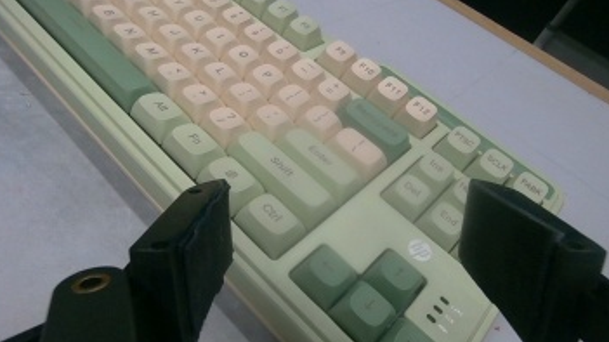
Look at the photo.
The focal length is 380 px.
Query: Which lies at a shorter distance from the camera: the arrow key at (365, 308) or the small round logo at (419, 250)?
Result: The arrow key.
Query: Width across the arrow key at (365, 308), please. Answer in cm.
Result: 1.8 cm.
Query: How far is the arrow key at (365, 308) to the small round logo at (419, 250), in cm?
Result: 4.0 cm.
